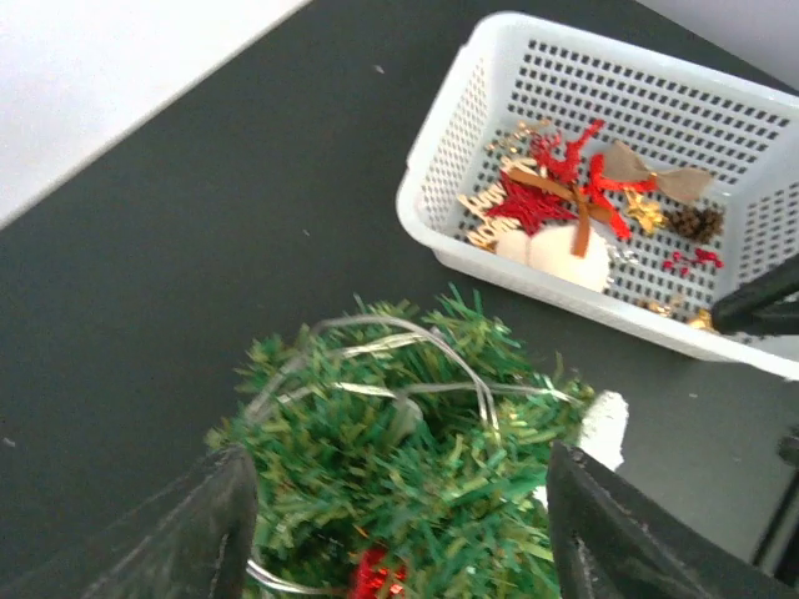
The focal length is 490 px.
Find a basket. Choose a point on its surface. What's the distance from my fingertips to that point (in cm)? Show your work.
Where the fingertips would meet: pixel (404, 472), depth ≈ 9.6 cm
Basket: pixel (681, 112), depth ≈ 46.9 cm
Ahead = object depth − fingertip depth = 46.9 − 9.6 = 37.3 cm
Right of the fingertips ≈ 26.9 cm
Down from the fingertips ≈ -21.6 cm
Total distance = √(ahead² + right² + down²) = √(37.3² + 26.9² + (-21.6)²) = 50.8 cm
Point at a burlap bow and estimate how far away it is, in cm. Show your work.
Pixel: (683, 186)
Opposite edges: (606, 157), (703, 190)
Size in pixels = √((703 − 606)² + (190 − 157)²) = 102 px
Real size ≈ 10.3 cm
Depth = focal length × real size / size in pixels = 490 × 10.3 / 102 = 49.5 cm
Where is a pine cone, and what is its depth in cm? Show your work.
Pixel: (697, 225)
Opposite edges: (694, 239), (695, 208)
Size in pixels = √((695 − 694)² + (239 − 208)²) = 31 px
Real size ≈ 3.0 cm
Depth = focal length × real size / size in pixels = 490 × 3.0 / 31 = 47.4 cm
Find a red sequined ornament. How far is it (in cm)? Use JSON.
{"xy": [370, 577], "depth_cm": 15.1}
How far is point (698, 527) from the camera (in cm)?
40.0
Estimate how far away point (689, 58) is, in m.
0.599
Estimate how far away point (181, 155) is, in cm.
51.1
